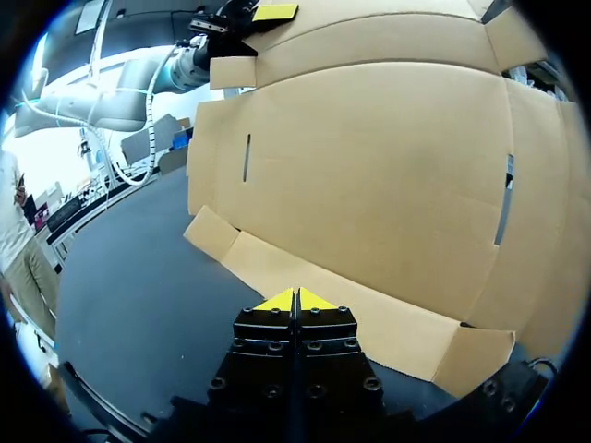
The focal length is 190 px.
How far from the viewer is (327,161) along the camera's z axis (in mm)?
127

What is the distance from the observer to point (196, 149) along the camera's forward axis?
0.22 meters

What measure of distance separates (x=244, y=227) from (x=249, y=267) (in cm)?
5.3

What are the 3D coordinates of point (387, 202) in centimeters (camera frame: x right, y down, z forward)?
(5.3, -1.1, 10.5)

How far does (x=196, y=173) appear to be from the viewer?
0.749 feet

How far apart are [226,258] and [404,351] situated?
0.16 metres

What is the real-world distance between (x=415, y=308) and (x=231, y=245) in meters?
0.17

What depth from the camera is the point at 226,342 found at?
0.322 feet

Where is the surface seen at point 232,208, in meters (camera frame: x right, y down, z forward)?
(-0.072, -0.015, 0.206)

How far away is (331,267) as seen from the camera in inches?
5.39

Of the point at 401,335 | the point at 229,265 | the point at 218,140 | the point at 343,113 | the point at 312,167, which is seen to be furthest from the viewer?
the point at 218,140

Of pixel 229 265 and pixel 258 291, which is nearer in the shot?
pixel 258 291

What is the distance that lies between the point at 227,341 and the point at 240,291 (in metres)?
0.04

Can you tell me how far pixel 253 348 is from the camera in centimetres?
6.6

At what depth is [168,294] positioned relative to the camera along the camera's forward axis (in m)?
0.13

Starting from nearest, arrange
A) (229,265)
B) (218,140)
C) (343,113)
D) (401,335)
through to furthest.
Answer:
(401,335) < (343,113) < (229,265) < (218,140)

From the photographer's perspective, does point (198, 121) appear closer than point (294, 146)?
No

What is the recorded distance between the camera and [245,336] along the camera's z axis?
0.07 m

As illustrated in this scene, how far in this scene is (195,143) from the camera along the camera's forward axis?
221 millimetres

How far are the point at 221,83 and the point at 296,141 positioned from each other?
10.2 cm

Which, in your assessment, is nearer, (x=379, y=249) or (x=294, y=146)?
(x=379, y=249)

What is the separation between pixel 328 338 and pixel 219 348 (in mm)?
71

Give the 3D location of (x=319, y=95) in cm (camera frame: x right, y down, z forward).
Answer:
(1.6, -9.2, 11.9)
